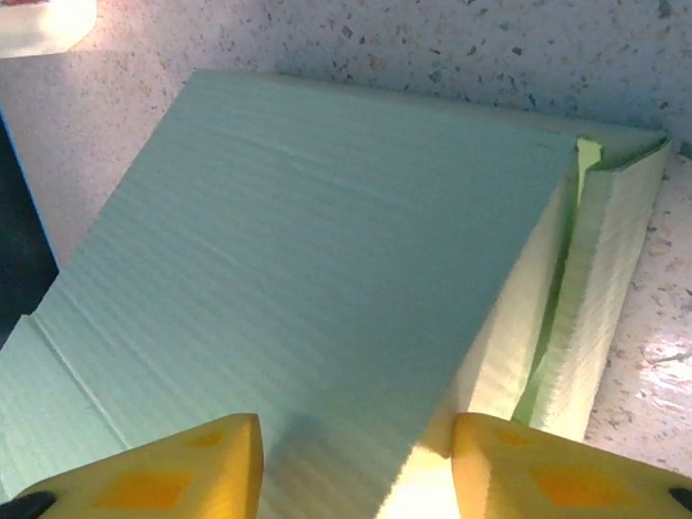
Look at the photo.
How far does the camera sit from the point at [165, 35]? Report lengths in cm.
26.4
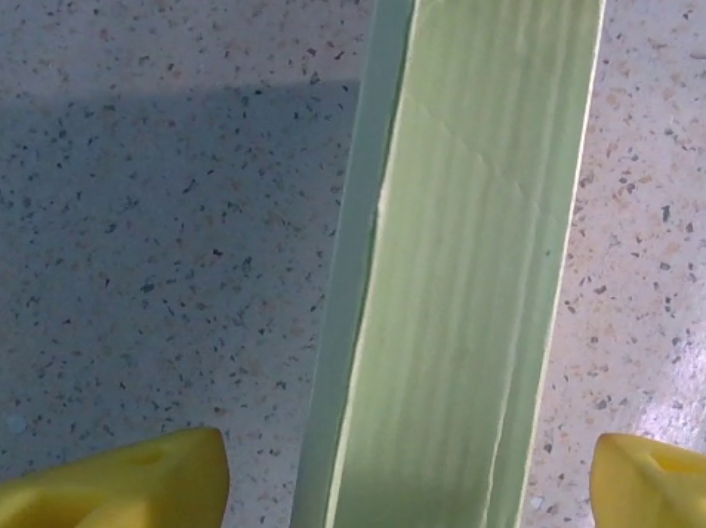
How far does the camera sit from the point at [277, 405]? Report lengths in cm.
20.9
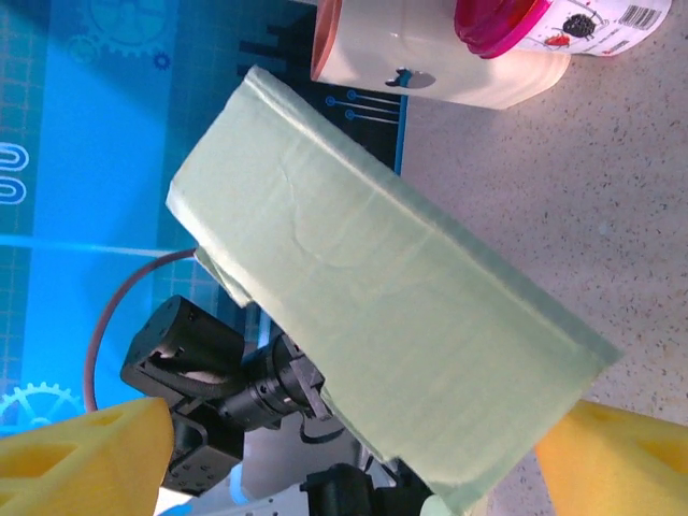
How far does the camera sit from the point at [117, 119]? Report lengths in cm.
69.9
